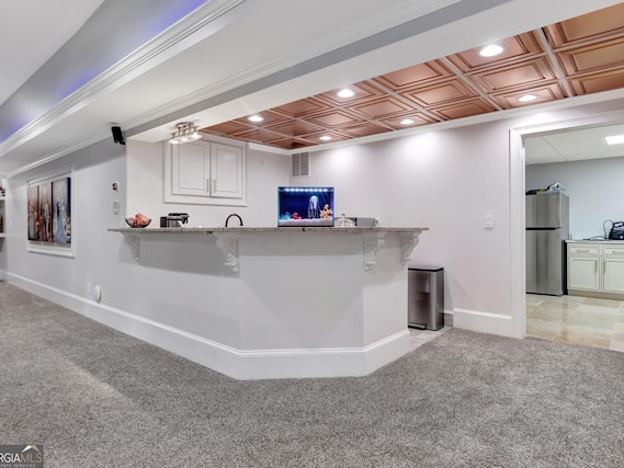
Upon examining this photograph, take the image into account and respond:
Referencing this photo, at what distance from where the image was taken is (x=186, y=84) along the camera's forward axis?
9.48 ft

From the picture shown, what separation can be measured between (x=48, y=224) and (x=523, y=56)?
20.0 ft

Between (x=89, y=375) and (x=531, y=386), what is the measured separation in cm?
310

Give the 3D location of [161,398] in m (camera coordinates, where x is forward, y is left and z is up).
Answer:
(2.36, 0.93, -1.02)

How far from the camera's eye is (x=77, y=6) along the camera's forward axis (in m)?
2.96

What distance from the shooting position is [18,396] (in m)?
2.45

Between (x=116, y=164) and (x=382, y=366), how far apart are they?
3.36 metres

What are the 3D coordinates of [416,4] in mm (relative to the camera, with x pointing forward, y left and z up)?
(1843, -519, 1139)

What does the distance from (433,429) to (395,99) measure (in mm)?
2627

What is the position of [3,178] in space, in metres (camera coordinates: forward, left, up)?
(7.47, 5.97, 1.08)

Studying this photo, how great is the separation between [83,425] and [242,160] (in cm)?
359

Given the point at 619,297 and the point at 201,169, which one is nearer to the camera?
the point at 201,169

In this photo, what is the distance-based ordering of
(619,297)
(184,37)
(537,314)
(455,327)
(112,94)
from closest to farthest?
(184,37)
(112,94)
(455,327)
(537,314)
(619,297)

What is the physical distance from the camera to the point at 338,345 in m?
2.70

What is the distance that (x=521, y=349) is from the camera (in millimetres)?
3248

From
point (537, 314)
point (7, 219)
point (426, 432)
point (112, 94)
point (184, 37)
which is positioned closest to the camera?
point (426, 432)

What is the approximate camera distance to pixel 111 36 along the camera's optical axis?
2.94 m

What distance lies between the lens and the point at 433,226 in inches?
165

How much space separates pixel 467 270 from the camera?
12.9 ft

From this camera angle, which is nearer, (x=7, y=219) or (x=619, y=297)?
(x=619, y=297)

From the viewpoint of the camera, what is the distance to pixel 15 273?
709 cm

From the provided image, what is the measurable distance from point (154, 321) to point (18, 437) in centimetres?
163
